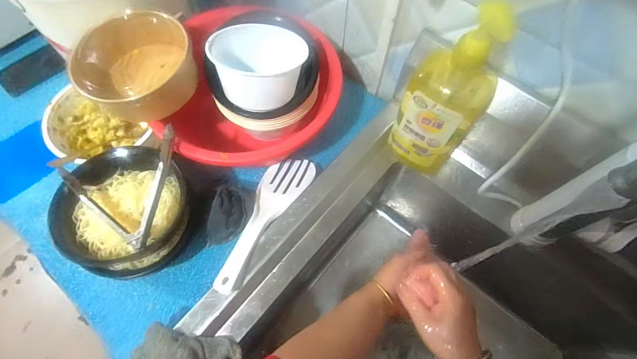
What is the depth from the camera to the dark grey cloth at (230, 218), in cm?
50.8
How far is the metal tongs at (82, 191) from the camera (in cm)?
44.0
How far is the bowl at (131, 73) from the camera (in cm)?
48.3
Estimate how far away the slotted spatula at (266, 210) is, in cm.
50.5
